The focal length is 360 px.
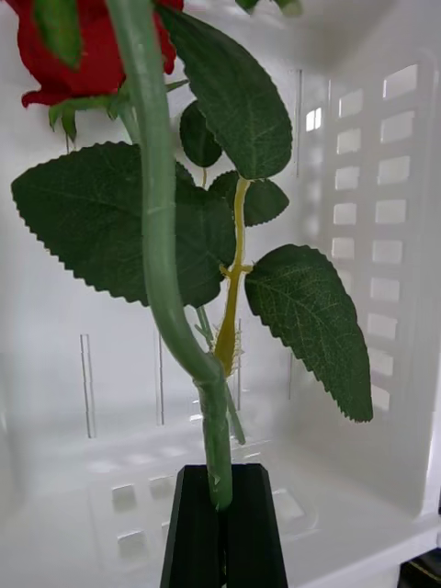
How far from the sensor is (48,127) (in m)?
0.204

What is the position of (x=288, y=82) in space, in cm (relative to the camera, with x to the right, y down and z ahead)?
(5.1, -15.0, 25.2)

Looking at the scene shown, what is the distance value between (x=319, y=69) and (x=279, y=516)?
309 mm

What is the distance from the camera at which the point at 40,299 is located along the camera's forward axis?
218 millimetres

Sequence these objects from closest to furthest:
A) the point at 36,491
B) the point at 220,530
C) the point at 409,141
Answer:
1. the point at 220,530
2. the point at 409,141
3. the point at 36,491

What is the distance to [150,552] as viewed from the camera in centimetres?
20.5

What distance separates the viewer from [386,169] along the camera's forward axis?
22.4 centimetres

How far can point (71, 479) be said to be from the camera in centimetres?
24.2

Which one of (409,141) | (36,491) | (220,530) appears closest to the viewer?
(220,530)

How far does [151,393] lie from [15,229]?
5.38 inches

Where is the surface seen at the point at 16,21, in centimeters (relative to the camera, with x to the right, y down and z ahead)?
(-10.6, -14.6, 19.0)

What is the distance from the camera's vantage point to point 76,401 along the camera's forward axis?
0.236 m

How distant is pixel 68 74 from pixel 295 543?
27.8 cm

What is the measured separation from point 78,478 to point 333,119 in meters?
0.309

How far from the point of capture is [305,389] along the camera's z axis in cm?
29.8

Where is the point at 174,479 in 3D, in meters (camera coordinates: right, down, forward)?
(-0.030, 0.133, 0.259)

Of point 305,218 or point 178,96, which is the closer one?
point 178,96

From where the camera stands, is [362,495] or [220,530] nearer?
[220,530]

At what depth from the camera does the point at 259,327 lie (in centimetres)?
27.6

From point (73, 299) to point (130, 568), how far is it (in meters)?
0.156

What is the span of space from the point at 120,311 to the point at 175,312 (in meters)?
0.179

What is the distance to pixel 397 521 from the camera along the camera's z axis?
22.4 centimetres

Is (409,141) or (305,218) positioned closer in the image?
(409,141)
